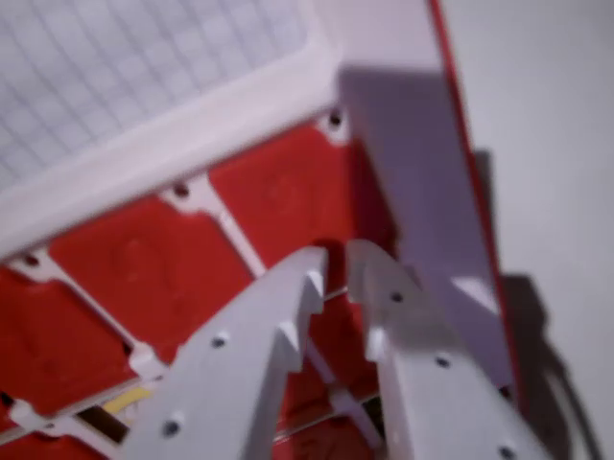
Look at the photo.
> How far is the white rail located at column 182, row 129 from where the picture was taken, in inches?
2.2 in
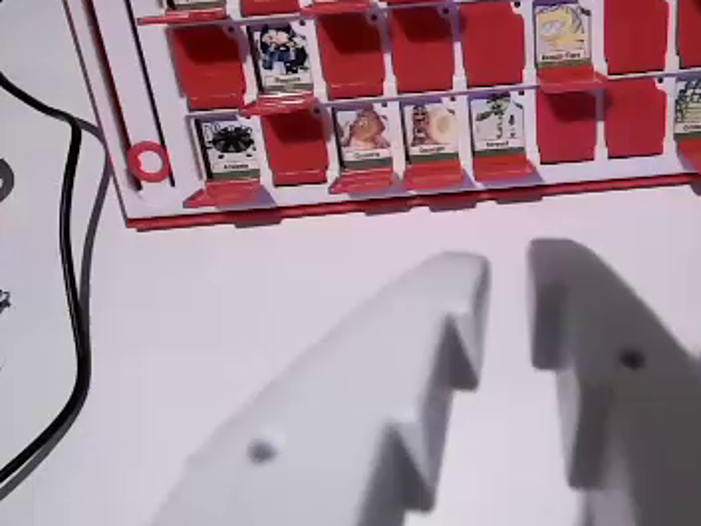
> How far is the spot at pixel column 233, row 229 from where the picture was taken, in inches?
13.6 in
